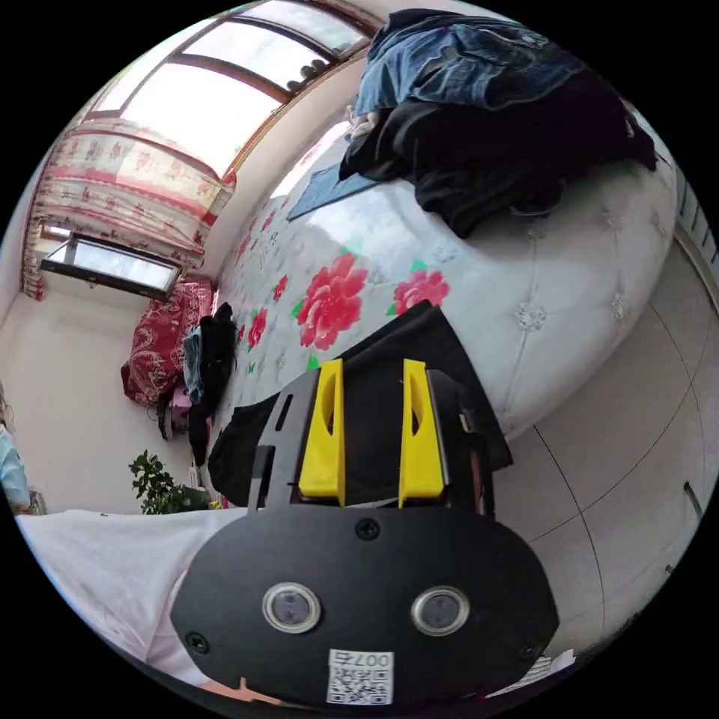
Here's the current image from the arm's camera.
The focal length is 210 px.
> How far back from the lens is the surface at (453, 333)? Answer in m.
0.232 metres.
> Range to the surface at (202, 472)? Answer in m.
1.105 metres.
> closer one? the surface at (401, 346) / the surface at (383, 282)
The surface at (401, 346).
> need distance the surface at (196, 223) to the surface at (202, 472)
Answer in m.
1.921 metres.
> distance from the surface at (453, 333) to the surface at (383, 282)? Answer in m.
0.157 metres.
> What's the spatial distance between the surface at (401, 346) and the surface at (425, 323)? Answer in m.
0.044 metres.
